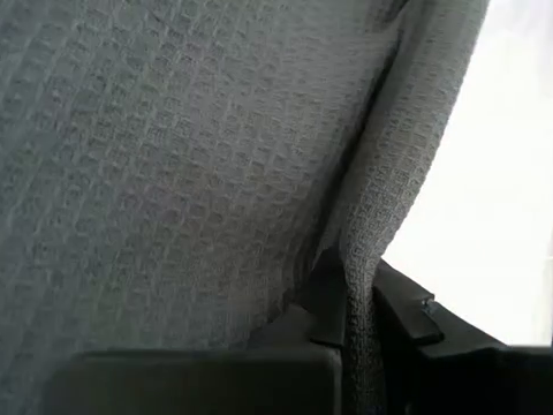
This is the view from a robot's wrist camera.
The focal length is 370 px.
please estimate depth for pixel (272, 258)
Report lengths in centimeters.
10 centimeters
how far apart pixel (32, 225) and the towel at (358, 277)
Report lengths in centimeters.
7 centimeters
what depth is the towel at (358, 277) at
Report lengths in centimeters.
9 centimeters
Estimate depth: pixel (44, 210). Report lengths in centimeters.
8 centimeters
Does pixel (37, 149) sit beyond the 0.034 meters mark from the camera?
yes
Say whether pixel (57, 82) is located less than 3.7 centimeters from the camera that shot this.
no
